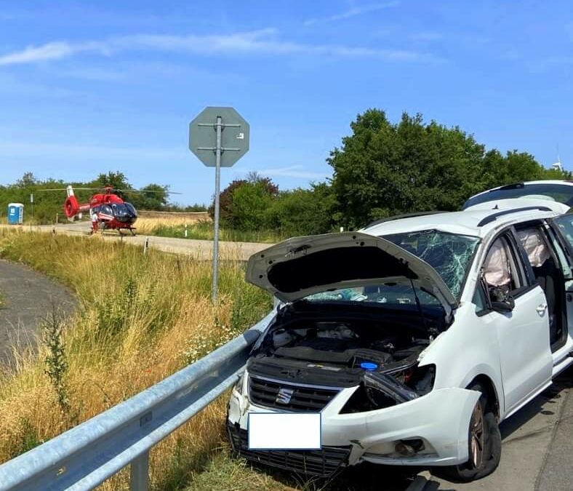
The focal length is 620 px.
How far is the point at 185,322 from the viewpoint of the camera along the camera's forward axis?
802cm

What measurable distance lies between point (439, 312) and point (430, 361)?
2.32 feet

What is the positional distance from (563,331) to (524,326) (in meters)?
1.31

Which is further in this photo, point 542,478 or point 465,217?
point 465,217

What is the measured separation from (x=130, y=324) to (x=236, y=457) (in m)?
3.81

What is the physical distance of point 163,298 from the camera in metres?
8.77

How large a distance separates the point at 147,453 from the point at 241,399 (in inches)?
33.9

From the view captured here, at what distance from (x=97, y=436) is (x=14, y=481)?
0.60m

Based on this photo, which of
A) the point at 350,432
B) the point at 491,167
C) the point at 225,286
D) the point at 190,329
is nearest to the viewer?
the point at 350,432

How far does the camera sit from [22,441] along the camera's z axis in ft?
15.1

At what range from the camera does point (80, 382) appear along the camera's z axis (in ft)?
18.2

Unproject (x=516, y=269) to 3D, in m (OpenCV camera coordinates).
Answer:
(1.93, 0.20, 5.18)

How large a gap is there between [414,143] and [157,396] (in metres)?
34.7

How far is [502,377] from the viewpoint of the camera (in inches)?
173

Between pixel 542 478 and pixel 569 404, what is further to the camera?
pixel 569 404

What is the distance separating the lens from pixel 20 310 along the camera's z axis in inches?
466

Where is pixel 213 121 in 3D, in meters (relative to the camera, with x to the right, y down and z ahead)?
(-1.02, -1.72, 8.61)

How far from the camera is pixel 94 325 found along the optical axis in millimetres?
7465

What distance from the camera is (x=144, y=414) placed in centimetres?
347

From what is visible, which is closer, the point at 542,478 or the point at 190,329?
the point at 542,478

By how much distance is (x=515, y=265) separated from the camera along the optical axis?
5.19 meters

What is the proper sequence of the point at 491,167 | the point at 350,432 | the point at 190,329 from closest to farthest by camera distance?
the point at 350,432
the point at 190,329
the point at 491,167

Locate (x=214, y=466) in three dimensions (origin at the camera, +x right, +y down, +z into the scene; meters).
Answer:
(-0.49, 1.50, 4.20)
